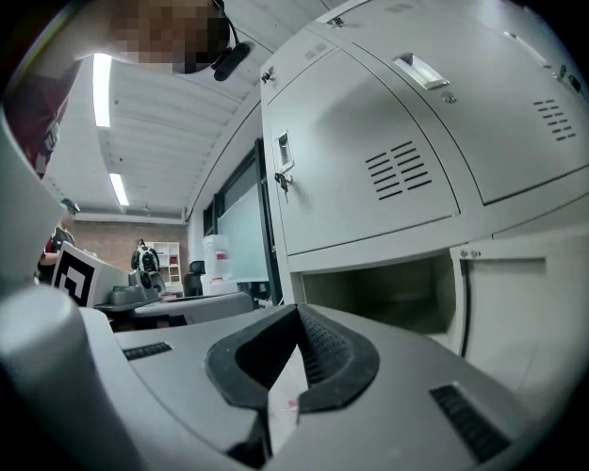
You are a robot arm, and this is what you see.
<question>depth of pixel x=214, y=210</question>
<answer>9.1 feet</answer>
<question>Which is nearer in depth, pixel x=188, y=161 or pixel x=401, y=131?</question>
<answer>Pixel x=401, y=131</answer>
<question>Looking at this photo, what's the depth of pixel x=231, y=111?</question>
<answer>4.8 feet</answer>
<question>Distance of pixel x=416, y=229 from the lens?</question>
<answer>0.4 feet</answer>
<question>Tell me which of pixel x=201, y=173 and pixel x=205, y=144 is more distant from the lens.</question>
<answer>Pixel x=201, y=173</answer>
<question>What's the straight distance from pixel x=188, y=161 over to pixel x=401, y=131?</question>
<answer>10.2 feet</answer>
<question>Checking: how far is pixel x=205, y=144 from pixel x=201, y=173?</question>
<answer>2.5 feet</answer>
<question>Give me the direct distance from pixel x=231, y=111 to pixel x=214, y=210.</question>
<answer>6.3 feet</answer>
